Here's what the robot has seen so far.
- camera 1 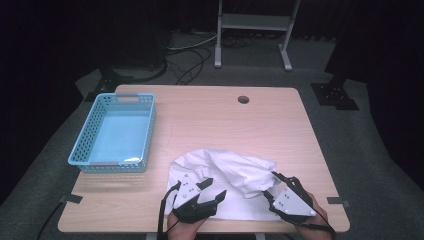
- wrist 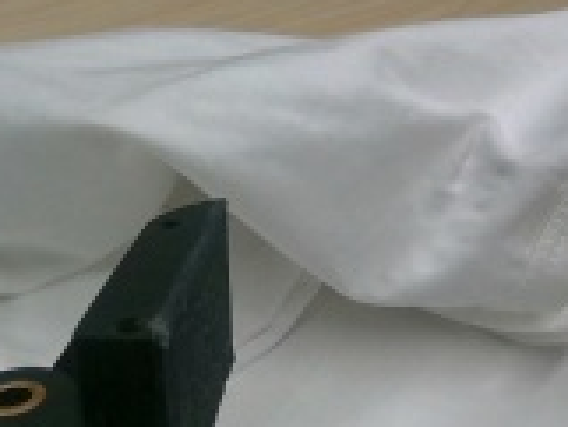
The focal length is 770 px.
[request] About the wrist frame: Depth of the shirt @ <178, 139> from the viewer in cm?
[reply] 16.4
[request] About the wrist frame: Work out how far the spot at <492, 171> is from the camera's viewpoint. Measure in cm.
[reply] 17.4
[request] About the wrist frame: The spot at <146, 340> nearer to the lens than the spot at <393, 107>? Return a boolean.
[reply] True
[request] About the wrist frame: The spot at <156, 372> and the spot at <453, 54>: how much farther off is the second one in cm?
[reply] 11.5
